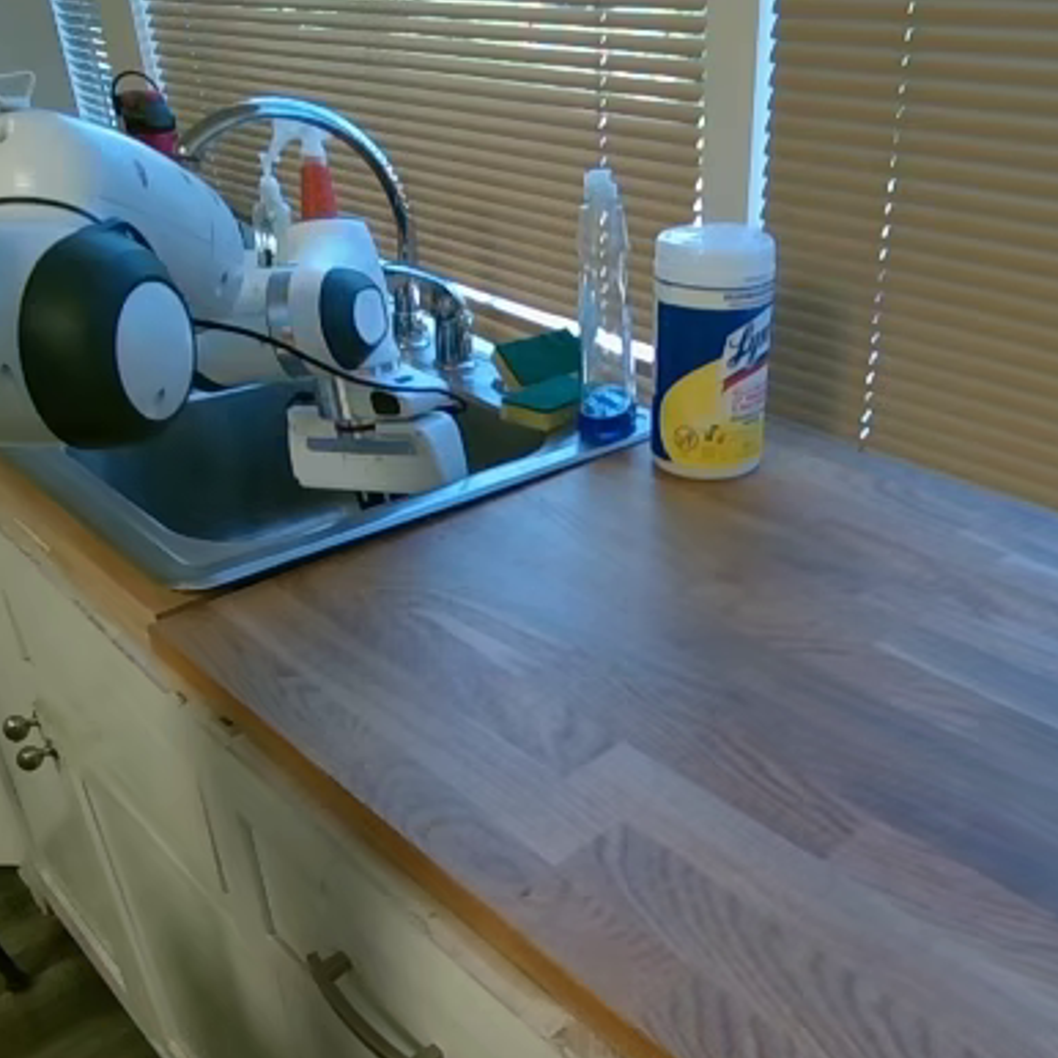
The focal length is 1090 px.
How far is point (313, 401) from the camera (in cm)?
106.9
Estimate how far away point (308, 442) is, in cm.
107.9
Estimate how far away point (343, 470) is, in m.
1.07
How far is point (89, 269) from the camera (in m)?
0.50
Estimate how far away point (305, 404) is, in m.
1.08
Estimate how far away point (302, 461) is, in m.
1.09
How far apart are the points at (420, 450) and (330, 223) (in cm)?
20.8
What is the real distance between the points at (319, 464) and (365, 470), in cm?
6.2
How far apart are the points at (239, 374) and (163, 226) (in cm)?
30.1
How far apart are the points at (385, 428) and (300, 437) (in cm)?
12.7
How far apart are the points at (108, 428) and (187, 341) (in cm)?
6.7
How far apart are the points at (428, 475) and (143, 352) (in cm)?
49.5
